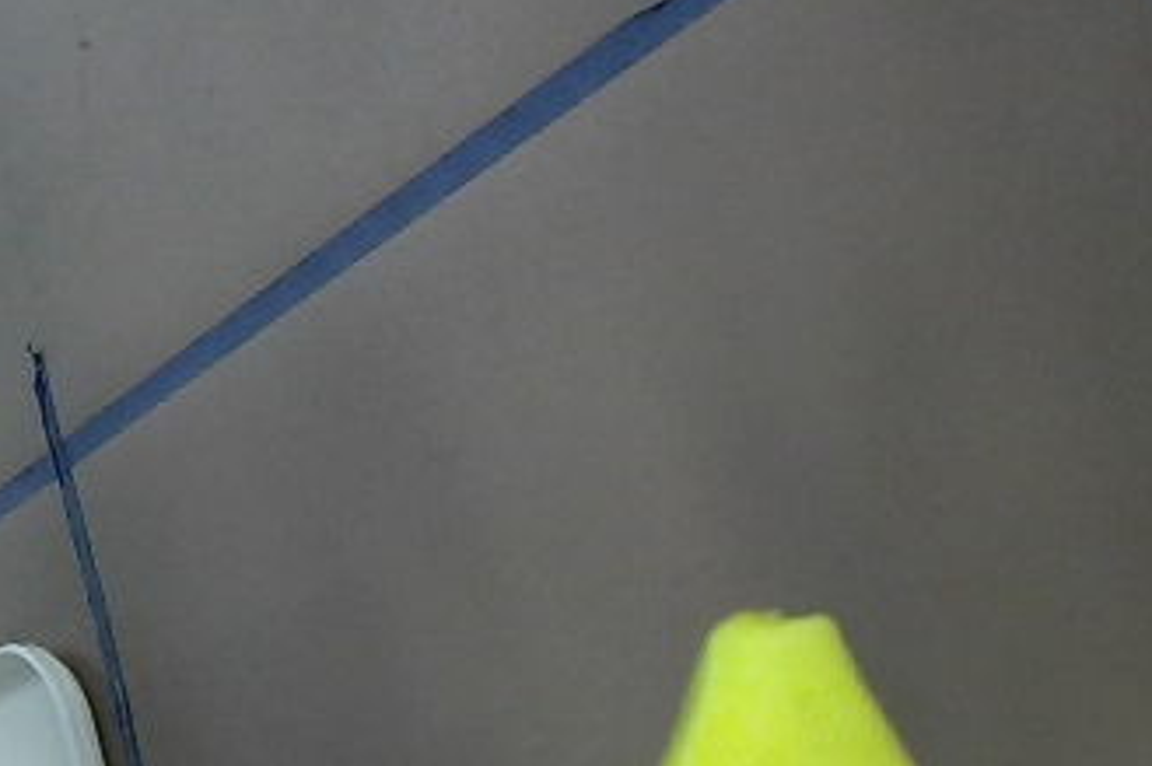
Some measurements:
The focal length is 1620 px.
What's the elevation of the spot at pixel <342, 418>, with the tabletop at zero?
0 mm
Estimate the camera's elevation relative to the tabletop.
270 mm
